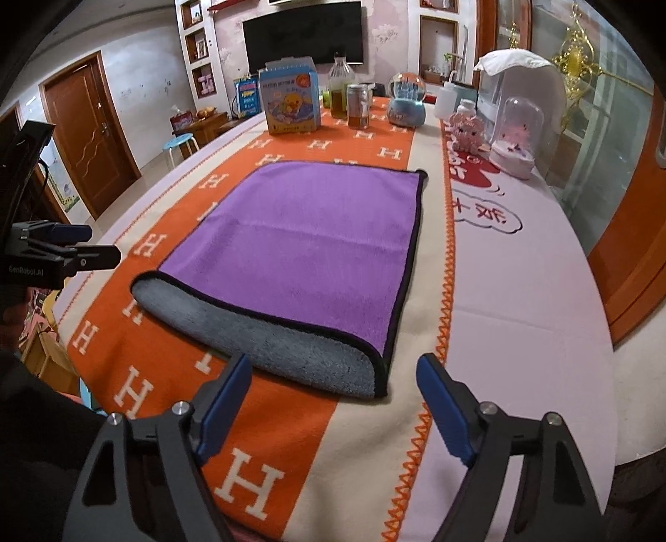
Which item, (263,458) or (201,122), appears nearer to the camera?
(263,458)

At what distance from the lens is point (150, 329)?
0.226m

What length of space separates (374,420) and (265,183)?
0.362 metres

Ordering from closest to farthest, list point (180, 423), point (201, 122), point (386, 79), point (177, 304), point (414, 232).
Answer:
point (180, 423) < point (177, 304) < point (414, 232) < point (386, 79) < point (201, 122)

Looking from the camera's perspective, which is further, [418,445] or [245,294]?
[245,294]

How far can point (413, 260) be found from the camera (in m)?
0.259

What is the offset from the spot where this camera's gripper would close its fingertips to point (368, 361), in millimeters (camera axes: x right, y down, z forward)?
(24, 18, 52)

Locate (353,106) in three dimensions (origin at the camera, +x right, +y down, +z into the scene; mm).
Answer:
(46, -424, 491)

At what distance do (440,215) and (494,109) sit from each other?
0.440 meters

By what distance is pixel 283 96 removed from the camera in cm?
46.5

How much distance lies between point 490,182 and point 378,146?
0.771 ft

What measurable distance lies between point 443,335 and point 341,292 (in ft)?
0.335

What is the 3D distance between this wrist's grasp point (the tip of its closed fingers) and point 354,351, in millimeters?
61

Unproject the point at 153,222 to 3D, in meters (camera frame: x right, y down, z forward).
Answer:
(-0.315, -0.111, 0.354)

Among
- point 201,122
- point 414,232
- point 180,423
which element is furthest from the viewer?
point 201,122

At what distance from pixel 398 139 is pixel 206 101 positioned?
278.2cm

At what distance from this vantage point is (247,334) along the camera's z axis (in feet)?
0.675

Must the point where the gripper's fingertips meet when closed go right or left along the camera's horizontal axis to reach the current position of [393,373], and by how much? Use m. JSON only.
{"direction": "right", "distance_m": 0.046}

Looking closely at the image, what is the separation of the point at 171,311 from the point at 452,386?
25.3 cm

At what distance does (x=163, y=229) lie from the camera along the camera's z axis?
1.108 ft

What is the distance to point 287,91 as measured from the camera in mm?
456

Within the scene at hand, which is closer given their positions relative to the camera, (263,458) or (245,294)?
(263,458)

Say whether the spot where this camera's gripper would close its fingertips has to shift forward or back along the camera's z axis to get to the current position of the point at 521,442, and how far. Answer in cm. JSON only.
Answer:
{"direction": "back", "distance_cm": 7.6}

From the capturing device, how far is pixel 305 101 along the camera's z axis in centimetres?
47.5

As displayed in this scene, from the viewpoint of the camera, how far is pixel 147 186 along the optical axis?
87.64 inches

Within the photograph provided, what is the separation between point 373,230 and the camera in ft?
0.947

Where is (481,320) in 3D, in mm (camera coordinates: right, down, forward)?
(143, 33, 216)
